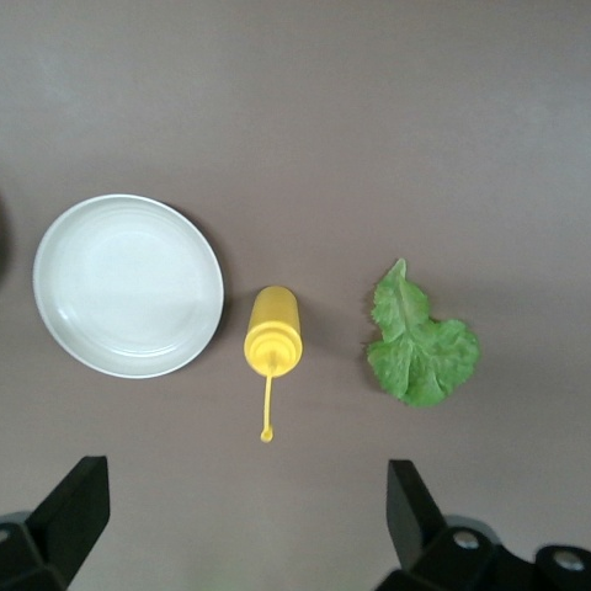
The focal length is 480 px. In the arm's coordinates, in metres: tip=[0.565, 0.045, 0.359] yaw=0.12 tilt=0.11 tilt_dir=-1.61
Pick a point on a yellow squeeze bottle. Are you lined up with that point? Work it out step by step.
Yellow squeeze bottle: at (273, 344)
Going straight down, the gripper lands at: (276, 277)
Offset right in the image: about 0.001 m
Offset up in the image: about -0.025 m
Image right, in the arm's axes = (cos(yaw), sin(yaw)) = (cos(0.12), sin(0.12)) = (0.993, 0.120)
Image up, in the arm's axes = (-sin(yaw), cos(yaw)) = (-0.120, 0.993)
Move = offset right * image right + offset up * image up = 0.001 * (0.993, 0.120) + (-0.025) * (-0.120, 0.993) = (0.004, -0.025) m
New position = tip + move = (0.565, 0.045) + (0.004, -0.025) = (0.569, 0.020) m
Length of the move = sqrt(0.004^2 + (-0.025)^2) = 0.025 m
Lined up (within 0.02 m)? 0.025 >= 0.02, so no
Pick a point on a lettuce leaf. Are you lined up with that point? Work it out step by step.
Lettuce leaf: at (424, 356)
Going straight down, the gripper lands at: (276, 277)
Offset right in the image: about 0.162 m
Offset up in the image: about -0.088 m
Image right, in the arm's axes = (cos(yaw), sin(yaw)) = (cos(0.12), sin(0.12)) = (0.993, 0.120)
Image up, in the arm's axes = (-sin(yaw), cos(yaw)) = (-0.120, 0.993)
Move = offset right * image right + offset up * image up = 0.162 * (0.993, 0.120) + (-0.088) * (-0.120, 0.993) = (0.171, -0.068) m
New position = tip + move = (0.565, 0.045) + (0.171, -0.068) = (0.736, -0.023) m
Length of the move = sqrt(0.171^2 + (-0.068)^2) = 0.184 m
Lined up (within 0.02 m)? 0.184 >= 0.02, so no
